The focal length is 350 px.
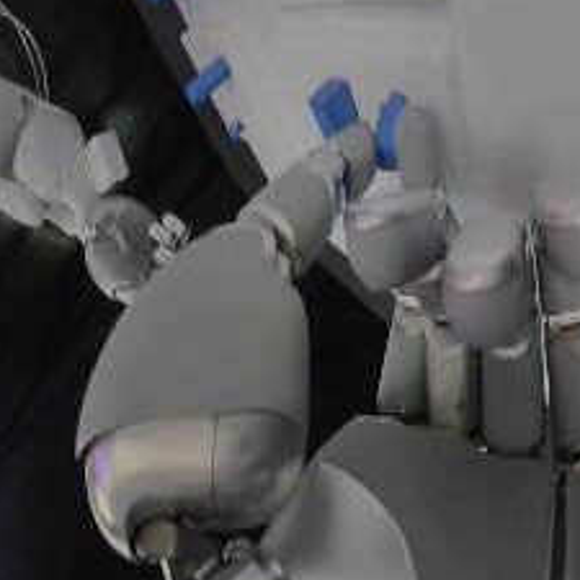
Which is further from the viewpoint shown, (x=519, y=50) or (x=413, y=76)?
(x=413, y=76)

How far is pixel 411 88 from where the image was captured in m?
0.115

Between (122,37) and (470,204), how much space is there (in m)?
0.711

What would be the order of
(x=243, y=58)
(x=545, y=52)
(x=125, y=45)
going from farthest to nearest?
(x=125, y=45) → (x=243, y=58) → (x=545, y=52)

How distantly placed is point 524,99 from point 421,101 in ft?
0.131

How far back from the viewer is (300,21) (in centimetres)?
15.5

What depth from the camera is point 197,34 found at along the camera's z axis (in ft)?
0.948

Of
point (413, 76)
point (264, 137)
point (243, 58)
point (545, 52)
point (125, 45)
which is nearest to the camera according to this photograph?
point (545, 52)

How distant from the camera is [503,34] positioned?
7.7 cm

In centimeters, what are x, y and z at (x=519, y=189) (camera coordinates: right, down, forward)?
(8.6, -2.9, 11.1)

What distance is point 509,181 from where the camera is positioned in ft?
0.370

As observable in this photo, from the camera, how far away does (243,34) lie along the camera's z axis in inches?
8.41

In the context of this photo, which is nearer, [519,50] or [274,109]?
[519,50]

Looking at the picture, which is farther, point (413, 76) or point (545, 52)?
point (413, 76)

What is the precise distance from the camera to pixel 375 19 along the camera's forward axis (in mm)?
116

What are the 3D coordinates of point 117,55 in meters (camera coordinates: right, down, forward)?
(-0.366, -0.354, 0.606)

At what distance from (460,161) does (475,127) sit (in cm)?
1.3

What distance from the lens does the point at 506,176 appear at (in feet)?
0.368

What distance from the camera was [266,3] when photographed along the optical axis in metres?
0.167

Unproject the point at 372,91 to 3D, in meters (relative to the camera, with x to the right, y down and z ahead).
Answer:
(0.033, -0.067, 0.135)

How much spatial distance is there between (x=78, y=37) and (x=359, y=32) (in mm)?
681

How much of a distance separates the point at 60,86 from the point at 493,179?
0.781m
